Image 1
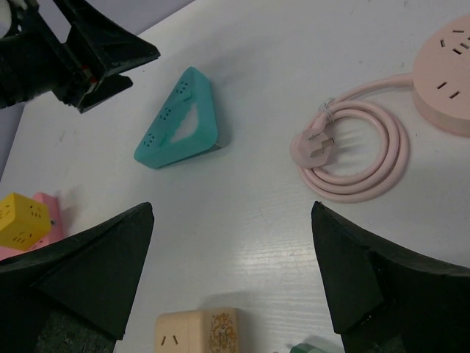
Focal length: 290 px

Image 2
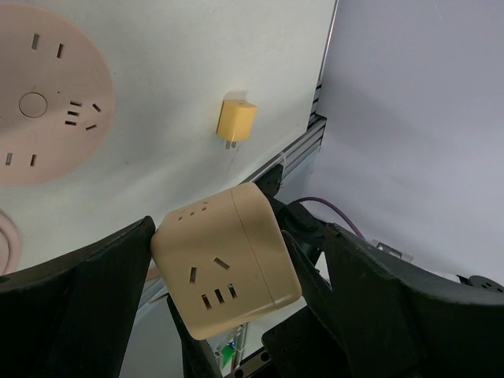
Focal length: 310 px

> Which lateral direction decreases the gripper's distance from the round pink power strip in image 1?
Right
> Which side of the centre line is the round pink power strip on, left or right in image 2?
Left
